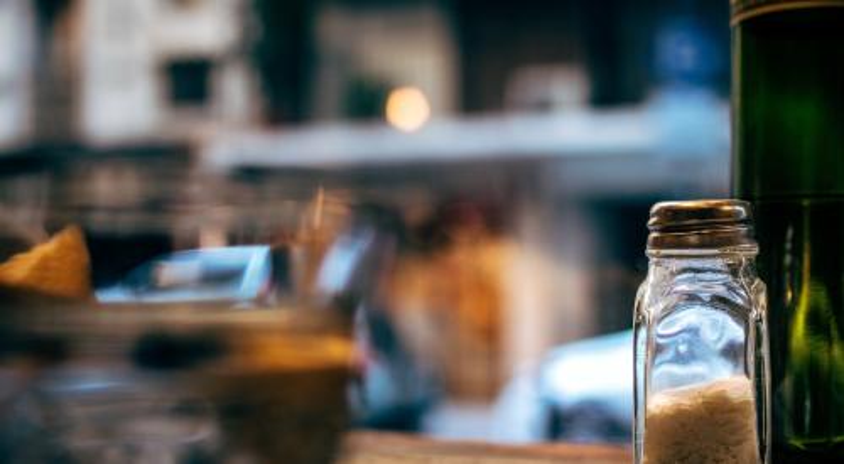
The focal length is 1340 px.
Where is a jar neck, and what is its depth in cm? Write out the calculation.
Pixel: (704, 264)
Edges: (650, 262), (753, 264)
Size in pixels = √((753 − 650)² + (264 − 262)²) = 103 px
Actual size ≈ 3.3 cm
Distance = focal length × actual size ÷ size in pixels = 1340 × 3.3 ÷ 103 = 42.9 cm
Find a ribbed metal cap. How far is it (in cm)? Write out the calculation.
Pixel: (701, 225)
Edges: (649, 226), (752, 225)
Size in pixels = √((752 − 649)² + (226 − 225)²) = 103 px
Actual size ≈ 3.2 cm
Distance = focal length × actual size ÷ size in pixels = 1340 × 3.2 ÷ 103 = 41.6 cm
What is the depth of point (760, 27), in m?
0.458
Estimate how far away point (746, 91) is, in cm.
47.0
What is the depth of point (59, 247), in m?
0.422
